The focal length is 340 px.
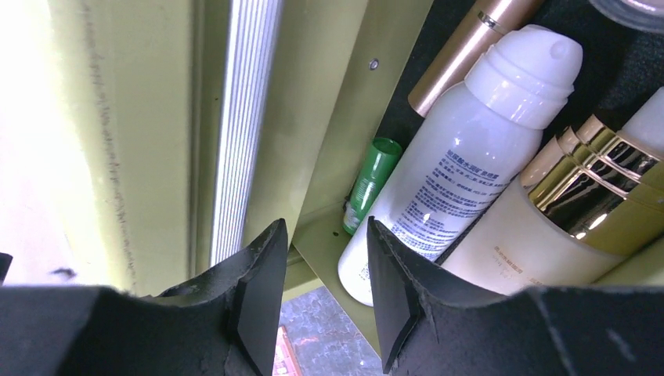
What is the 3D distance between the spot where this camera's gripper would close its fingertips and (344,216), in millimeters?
88

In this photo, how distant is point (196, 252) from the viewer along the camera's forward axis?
0.129m

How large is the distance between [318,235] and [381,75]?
10.8 centimetres

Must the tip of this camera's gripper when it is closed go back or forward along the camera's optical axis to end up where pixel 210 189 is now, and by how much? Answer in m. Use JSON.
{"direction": "back", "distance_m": 0.037}

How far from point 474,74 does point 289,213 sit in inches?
4.19

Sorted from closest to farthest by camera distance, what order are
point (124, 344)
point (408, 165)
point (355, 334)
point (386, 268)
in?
point (124, 344), point (386, 268), point (408, 165), point (355, 334)

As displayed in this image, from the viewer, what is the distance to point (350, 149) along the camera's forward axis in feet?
0.672

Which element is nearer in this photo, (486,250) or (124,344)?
(124,344)

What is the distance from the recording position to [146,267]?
0.375 ft

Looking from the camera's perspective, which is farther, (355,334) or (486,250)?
(355,334)

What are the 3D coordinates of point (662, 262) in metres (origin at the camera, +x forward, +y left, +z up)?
(0.087, -0.086, -0.019)

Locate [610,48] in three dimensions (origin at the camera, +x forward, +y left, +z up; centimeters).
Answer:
(11.7, -9.7, 4.9)

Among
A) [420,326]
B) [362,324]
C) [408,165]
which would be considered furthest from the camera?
[362,324]

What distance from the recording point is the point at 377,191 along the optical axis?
0.200 meters

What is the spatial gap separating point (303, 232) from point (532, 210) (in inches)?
5.53

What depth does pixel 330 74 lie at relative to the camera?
129 millimetres

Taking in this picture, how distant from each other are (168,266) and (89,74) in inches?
2.97

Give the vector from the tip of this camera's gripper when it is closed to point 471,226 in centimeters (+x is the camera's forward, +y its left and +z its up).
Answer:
(0.6, -6.7, -0.1)

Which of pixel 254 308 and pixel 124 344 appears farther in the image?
pixel 254 308

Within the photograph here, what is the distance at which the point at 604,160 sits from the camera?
0.325ft

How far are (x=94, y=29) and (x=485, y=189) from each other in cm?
12.8

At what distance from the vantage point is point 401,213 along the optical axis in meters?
0.155

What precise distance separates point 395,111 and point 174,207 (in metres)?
0.134

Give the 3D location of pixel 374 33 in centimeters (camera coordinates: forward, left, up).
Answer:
(15.4, -2.0, 7.1)

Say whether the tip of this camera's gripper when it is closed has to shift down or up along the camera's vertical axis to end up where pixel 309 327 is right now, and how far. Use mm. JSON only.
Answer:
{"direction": "down", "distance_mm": 146}

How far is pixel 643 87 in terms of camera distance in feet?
0.372

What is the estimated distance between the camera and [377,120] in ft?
0.656
